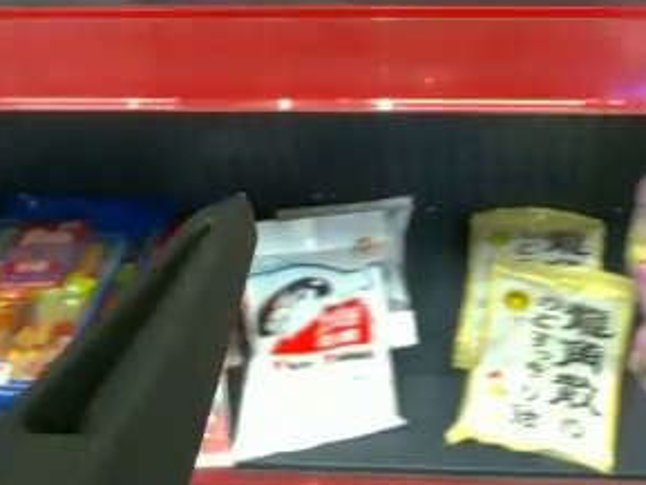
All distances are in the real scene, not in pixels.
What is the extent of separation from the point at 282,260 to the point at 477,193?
0.684 feet

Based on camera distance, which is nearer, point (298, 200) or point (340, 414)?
point (340, 414)

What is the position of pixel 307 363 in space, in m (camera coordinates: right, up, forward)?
(-0.011, -0.104, 0.643)

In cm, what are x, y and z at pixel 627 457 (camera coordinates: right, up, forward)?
(24.4, -17.5, 55.6)

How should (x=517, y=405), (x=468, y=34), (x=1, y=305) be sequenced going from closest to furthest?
(x=468, y=34), (x=517, y=405), (x=1, y=305)

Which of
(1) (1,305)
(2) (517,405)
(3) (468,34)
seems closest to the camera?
(3) (468,34)

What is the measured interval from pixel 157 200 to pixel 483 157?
35.6 centimetres

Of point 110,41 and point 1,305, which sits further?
point 1,305

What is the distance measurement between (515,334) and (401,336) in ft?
0.333

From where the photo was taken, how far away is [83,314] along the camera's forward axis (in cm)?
73.8

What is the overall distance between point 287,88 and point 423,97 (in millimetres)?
55

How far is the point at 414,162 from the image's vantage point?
733 mm

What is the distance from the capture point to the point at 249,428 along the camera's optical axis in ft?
2.087

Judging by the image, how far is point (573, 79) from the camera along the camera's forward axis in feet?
0.885

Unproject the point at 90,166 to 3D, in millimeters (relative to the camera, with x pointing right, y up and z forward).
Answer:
(-235, 79, 827)

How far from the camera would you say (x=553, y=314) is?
0.633 meters

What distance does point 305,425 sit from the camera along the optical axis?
24.55 inches

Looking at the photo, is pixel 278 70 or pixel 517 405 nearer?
pixel 278 70

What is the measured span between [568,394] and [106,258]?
47.0 cm

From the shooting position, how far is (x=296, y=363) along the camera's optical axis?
0.645m

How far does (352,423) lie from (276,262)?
0.173m

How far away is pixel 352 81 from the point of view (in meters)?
0.293

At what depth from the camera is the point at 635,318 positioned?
0.636 m
